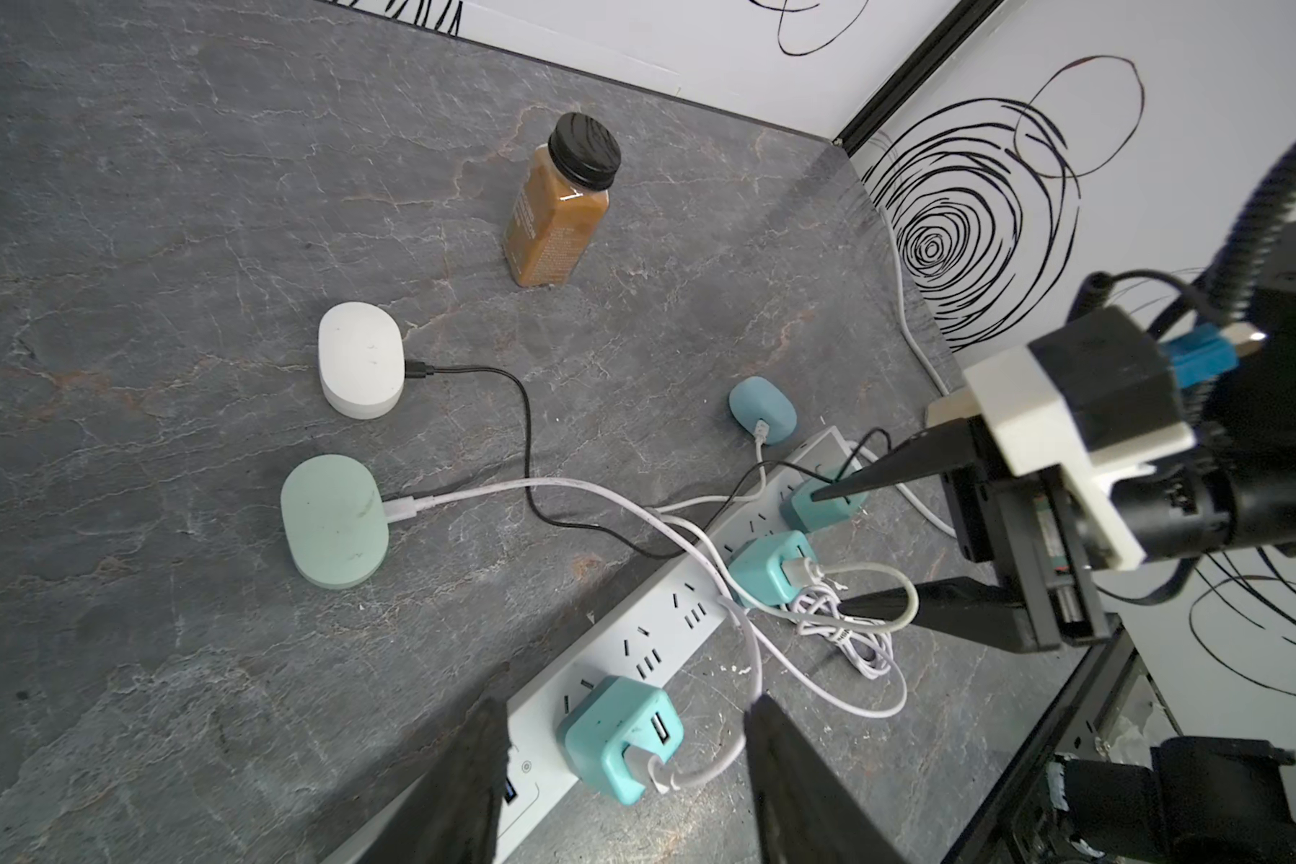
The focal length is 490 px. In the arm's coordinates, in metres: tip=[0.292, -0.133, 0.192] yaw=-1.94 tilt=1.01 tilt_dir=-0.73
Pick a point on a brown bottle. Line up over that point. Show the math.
Brown bottle: at (564, 198)
Spot straight below the gripper: (443, 697)
Offset right in the picture ≈ 0.017 m
Offset up in the picture ≈ 0.253 m
Picture right, in the arm's axes = (cos(yaw), sin(yaw)) = (cos(-1.94), sin(-1.94)) = (-0.361, -0.933)
Picture up, in the arm's axes = (-sin(yaw), cos(yaw)) = (0.933, -0.361)
Move = offset right × picture right + offset up × picture up = 0.017 × (-0.361, -0.933) + 0.253 × (0.933, -0.361) = (0.230, -0.107) m
Target = tip + move = (0.292, -0.133) + (0.230, -0.107) = (0.522, -0.240) m
Distance to move = √(0.230² + (-0.107)²) = 0.254 m
Lined up before moving (within 0.02 m)? 0.254 ≥ 0.02, so no
